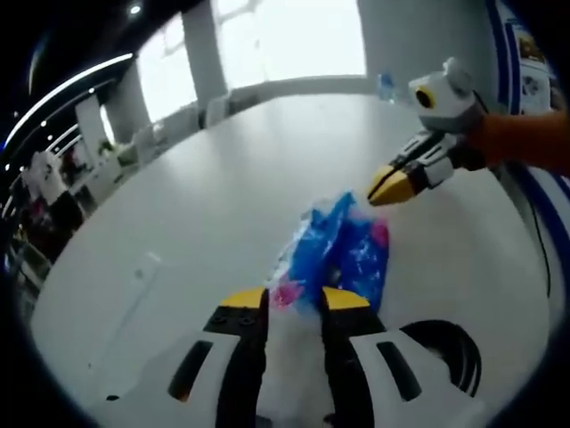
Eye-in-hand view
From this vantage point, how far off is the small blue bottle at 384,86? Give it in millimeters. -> About 921 mm
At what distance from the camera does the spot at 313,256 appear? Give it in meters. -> About 0.15 m
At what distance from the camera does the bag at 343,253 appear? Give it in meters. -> About 0.17 m
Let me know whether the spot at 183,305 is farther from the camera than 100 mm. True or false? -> True
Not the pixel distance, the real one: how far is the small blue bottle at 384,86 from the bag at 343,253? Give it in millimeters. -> About 1234 mm
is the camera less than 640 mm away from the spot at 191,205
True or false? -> True
